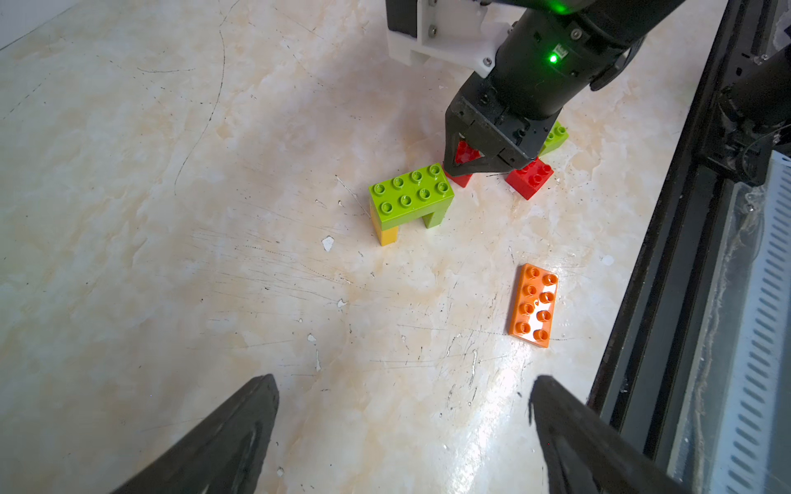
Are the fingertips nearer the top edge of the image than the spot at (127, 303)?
no
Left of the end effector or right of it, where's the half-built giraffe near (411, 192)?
right
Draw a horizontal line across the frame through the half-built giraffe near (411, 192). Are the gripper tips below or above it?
below
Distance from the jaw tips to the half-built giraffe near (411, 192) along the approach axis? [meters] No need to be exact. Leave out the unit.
0.15
